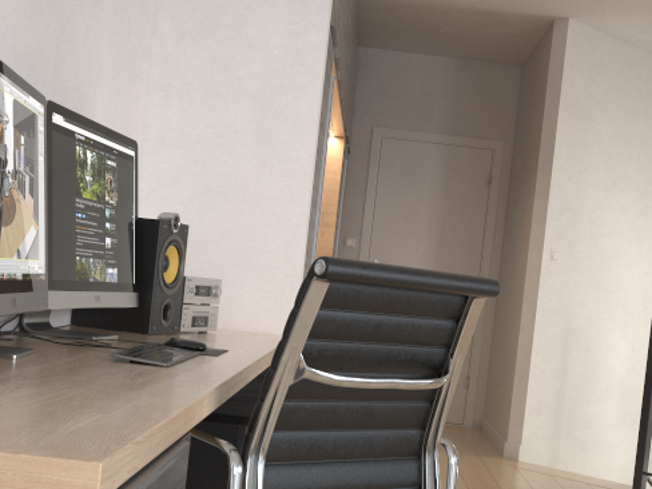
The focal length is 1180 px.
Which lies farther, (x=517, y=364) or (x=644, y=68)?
(x=644, y=68)

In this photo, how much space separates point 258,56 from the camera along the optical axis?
4.22 meters

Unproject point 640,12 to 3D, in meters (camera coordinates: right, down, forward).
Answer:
(1.82, -1.34, 6.84)

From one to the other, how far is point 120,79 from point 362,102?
511 cm

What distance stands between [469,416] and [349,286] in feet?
22.4

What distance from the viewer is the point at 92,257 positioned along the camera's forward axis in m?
2.97

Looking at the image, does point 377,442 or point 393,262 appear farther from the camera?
point 393,262

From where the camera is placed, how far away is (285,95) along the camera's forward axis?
13.8ft

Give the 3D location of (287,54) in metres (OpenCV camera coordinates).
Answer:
(-0.13, -0.66, 4.21)

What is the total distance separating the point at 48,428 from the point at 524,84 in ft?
24.4

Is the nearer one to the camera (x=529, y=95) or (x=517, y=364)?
(x=517, y=364)

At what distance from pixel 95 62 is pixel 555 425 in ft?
15.4

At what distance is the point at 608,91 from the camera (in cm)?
750

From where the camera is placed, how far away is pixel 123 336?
3.21 meters

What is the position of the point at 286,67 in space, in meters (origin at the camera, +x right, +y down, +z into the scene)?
(-0.13, -0.62, 4.21)

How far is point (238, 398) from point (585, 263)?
14.3ft

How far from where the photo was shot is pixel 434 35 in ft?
26.6

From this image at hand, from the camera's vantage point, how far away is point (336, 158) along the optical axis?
7558mm

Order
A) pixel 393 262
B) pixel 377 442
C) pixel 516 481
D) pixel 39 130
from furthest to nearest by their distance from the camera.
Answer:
pixel 393 262 > pixel 516 481 > pixel 39 130 > pixel 377 442

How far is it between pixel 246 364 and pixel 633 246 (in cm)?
561

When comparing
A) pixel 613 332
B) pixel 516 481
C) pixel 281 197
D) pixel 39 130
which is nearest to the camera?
pixel 39 130

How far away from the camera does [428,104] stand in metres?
8.78

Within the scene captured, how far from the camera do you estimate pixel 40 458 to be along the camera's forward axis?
3.84 feet
